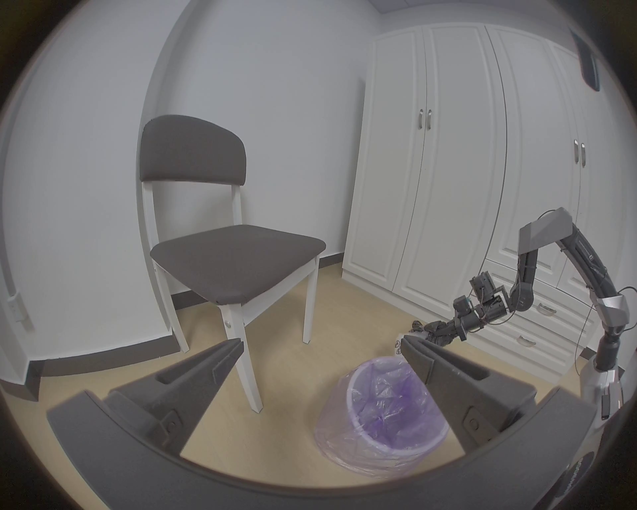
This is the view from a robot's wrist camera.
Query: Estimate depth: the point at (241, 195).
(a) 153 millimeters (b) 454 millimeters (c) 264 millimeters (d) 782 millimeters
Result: (d)
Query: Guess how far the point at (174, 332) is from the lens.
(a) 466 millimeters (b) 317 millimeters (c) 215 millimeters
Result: (a)
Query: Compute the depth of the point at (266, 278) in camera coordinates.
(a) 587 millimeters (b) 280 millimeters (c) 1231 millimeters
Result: (b)
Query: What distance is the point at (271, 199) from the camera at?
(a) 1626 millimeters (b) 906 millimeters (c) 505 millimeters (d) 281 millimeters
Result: (b)
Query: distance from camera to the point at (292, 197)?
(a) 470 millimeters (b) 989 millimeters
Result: (b)
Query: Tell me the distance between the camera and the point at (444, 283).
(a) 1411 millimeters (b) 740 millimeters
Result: (b)
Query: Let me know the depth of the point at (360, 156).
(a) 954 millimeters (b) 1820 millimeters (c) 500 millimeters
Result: (a)
